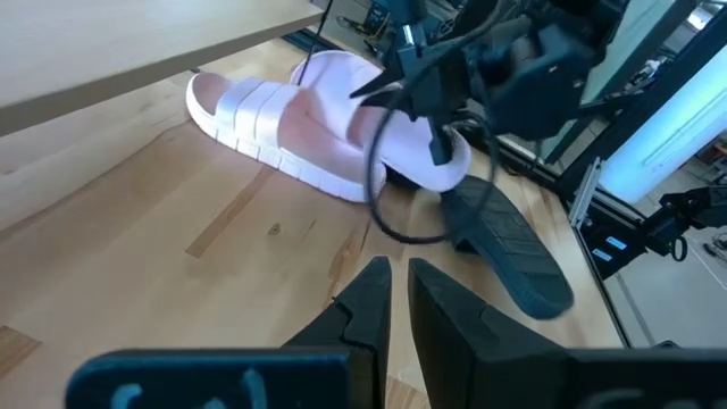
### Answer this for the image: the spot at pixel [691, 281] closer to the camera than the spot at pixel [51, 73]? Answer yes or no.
no

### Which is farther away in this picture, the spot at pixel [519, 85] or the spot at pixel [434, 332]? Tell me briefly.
The spot at pixel [519, 85], I'd say.

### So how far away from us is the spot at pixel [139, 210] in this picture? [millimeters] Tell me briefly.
Somewhere near 290 millimeters.

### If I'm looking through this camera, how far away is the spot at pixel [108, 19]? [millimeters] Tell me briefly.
191 millimeters.

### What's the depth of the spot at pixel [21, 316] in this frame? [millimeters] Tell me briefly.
Roughly 205 millimeters.

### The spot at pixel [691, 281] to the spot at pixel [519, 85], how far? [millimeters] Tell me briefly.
Estimated: 3847 millimeters.

